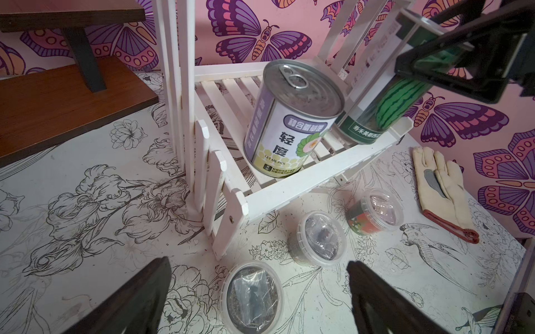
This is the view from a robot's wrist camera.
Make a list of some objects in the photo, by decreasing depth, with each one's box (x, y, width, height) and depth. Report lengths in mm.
beige work glove: [412, 147, 67, 97], 444 mm
small clear plastic container: [346, 188, 58, 47], 312 mm
small clear plastic container: [288, 211, 58, 56], 258 mm
small clear plastic container: [219, 261, 64, 73], 200 mm
white wooden rack: [153, 0, 260, 260], 189 mm

